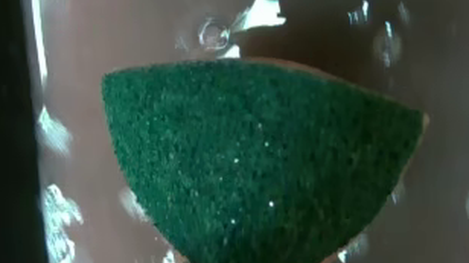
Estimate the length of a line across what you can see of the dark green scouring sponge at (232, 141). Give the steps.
Physical span ≈ 4.4 cm
Endpoints: (156, 66), (340, 246)
Span in the image = √((340 − 156)² + (246 − 66)²) = 257 px
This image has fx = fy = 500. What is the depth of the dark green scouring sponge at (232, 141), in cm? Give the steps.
Distance = focal length × physical span ÷ span in the image = 500 × 4.4 ÷ 257 = 8.6 cm
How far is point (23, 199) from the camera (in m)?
0.162
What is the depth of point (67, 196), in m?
0.170
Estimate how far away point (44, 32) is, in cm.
15.8
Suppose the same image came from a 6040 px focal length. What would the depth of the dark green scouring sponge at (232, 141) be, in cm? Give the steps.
Distance = focal length × physical span ÷ span in the image = 6040 × 4.4 ÷ 257 = 103.4 cm
